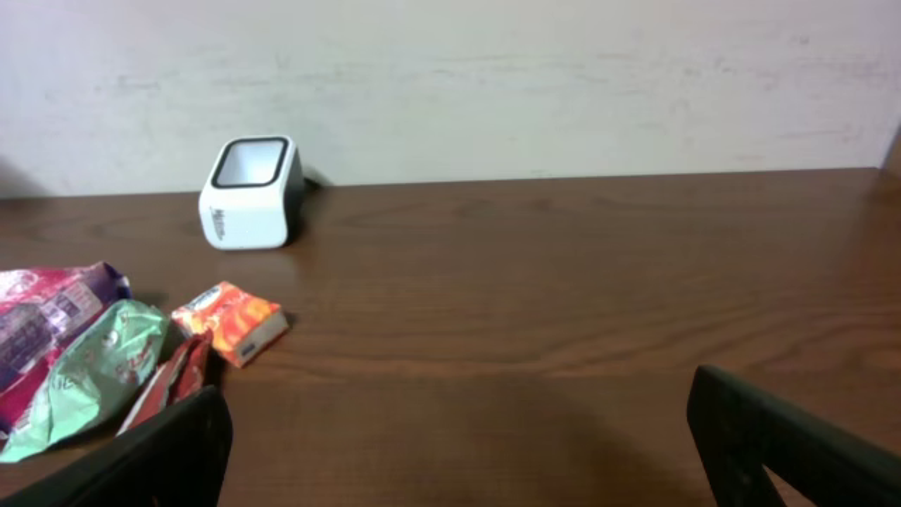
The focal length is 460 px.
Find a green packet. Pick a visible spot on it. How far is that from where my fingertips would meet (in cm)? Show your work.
Where the fingertips would meet: at (445, 419), depth: about 9.5 cm
Green packet: at (104, 365), depth: about 30.6 cm
Forward = object depth - fingertip depth = 30.6 - 9.5 = 21.1 cm
Right of the fingertips: about -23.1 cm
Down from the fingertips: about 4.2 cm
Total distance = sqrt(forward^2 + right^2 + down^2) = sqrt(21.1^2 + (-23.1)^2 + 4.2^2) = 31.6 cm
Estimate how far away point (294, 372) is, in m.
0.331
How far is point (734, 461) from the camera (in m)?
0.082
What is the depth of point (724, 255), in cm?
43.4
